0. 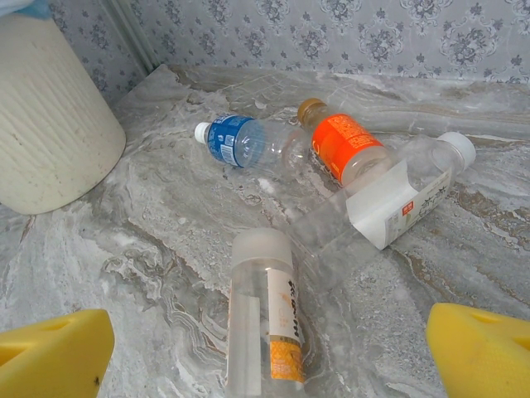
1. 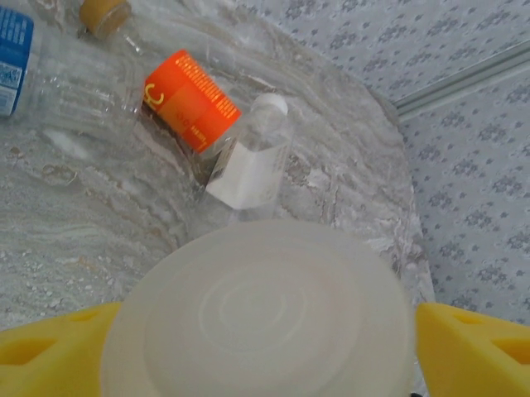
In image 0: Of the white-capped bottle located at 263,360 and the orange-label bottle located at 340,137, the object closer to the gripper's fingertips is the white-capped bottle.
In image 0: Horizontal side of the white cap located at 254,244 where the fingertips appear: right
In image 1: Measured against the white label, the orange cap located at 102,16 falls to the left in the image.
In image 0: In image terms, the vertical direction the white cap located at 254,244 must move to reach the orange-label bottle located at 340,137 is up.
